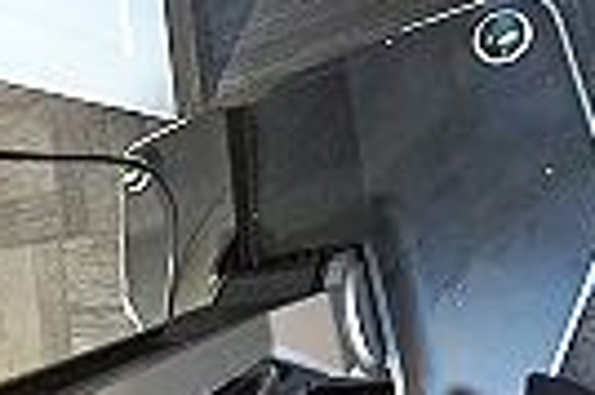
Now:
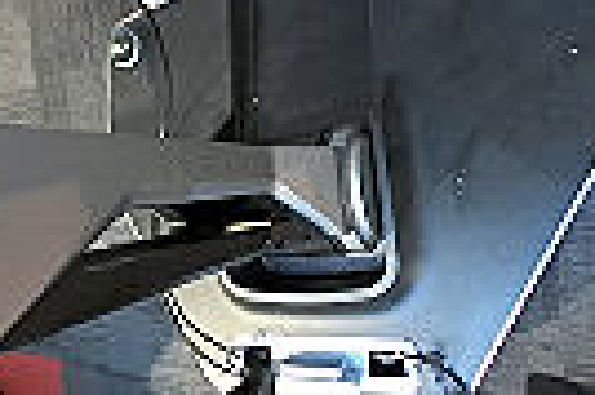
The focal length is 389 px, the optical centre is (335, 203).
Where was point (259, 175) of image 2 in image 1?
[257, 344]
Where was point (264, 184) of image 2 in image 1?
[261, 351]
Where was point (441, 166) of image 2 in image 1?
[438, 282]
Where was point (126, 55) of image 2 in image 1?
[136, 180]
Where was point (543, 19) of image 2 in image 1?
[517, 141]
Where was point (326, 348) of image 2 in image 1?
out of view
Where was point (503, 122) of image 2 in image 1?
[492, 239]
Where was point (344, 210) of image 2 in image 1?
[343, 349]
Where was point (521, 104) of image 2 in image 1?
[507, 221]
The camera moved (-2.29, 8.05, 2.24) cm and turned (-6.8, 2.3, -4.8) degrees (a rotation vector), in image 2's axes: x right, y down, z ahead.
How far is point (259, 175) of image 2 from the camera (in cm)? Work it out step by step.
In image 1: (257, 344)
Lens distortion: small
Without the rotation = (257, 344) rotated by (6.8, -2.3, 4.8) degrees = (234, 287)
Parallax in y = 287 − 175 = 112 px
Pixels from centre = 287 − 203 = 84 px
Depth = (focal length × move down − pixels from centre × move ahead) ÷ parallax = (389 × 8.05 − 84 × 2.24) ÷ 112 = (3131.45 − 188.16) ÷ 112 = 2943.29 ÷ 112 = 26.3 cm
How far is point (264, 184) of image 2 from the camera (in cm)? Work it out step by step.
In image 1: (261, 351)
Lens distortion: small
Without the rotation = (261, 351) rotated by (6.8, -2.3, 4.8) degrees = (238, 294)
Parallax in y = 294 − 184 = 110 px
Pixels from centre = 294 − 203 = 91 px
Depth = (focal length × move down − pixels from centre × move ahead) ÷ parallax = (389 × 8.05 − 91 × 2.24) ÷ 110 = (3131.45 − 203.84) ÷ 110 = 2927.61 ÷ 110 = 26.6 cm
